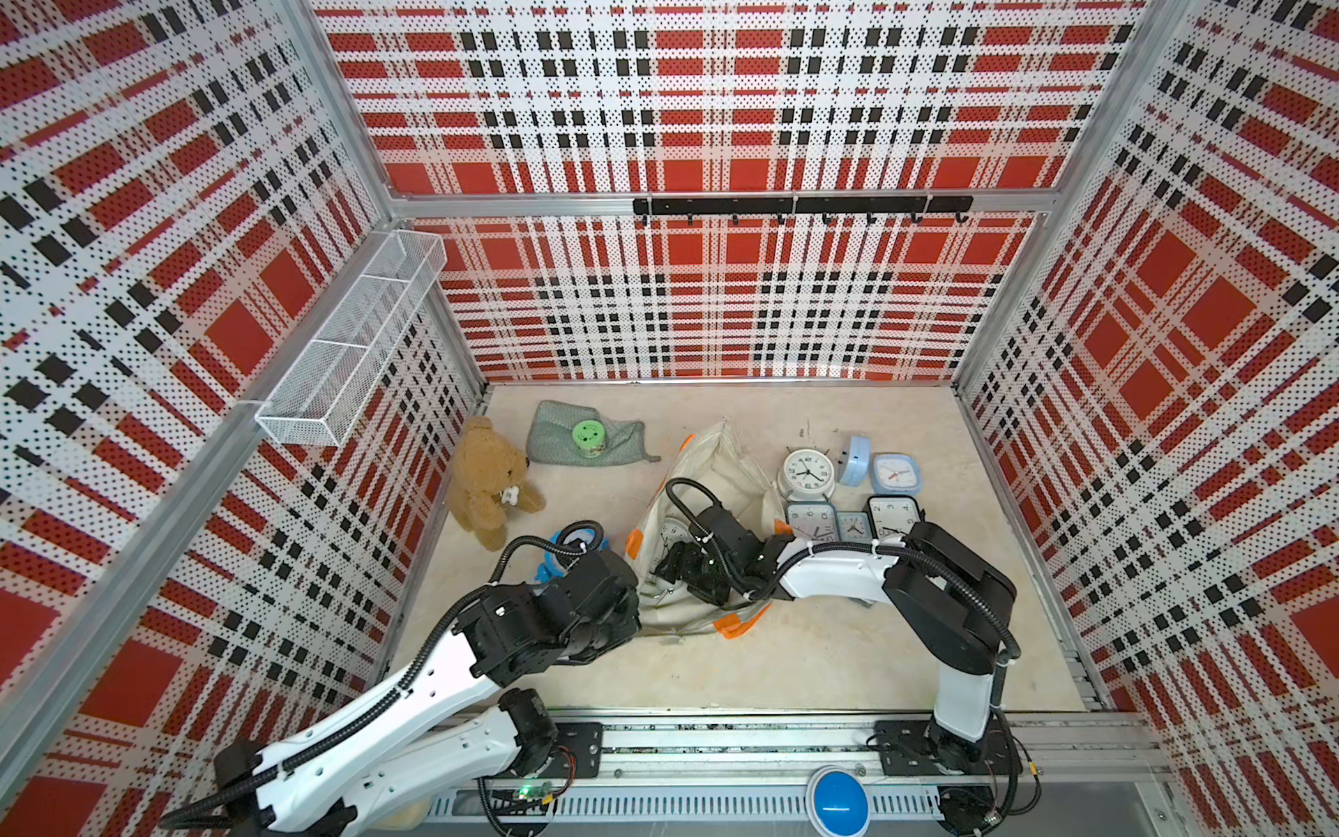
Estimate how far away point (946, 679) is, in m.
0.57
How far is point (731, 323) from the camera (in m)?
1.17
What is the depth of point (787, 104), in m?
0.81
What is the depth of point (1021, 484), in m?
1.06
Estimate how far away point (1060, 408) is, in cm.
94.1
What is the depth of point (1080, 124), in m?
0.83
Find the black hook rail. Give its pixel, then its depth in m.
(918, 206), 0.906 m
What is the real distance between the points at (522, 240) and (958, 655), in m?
0.96
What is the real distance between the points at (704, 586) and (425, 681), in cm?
42.5
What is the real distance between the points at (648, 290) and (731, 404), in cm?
32.8
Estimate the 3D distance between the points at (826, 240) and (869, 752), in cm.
88.0
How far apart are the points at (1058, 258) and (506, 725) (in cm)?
117.7
